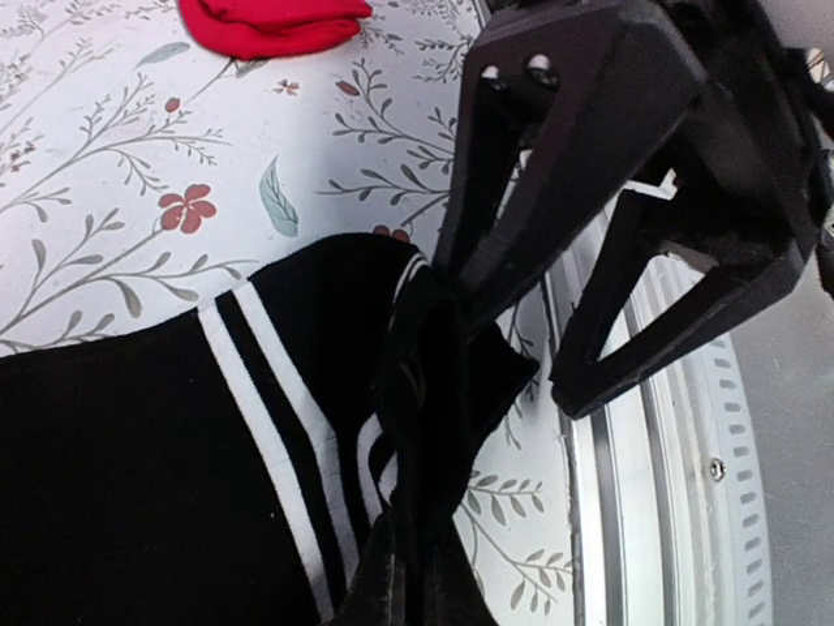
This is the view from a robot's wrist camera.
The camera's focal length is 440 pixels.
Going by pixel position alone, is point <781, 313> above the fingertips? Yes.
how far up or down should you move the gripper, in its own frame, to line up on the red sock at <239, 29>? Shift 5.0 inches up.
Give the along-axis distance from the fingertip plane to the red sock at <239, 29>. Roughly 4.7 inches.
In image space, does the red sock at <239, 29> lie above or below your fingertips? In the picture, the red sock at <239, 29> is above the fingertips.
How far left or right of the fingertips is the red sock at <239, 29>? About 2.8 inches left, I think.
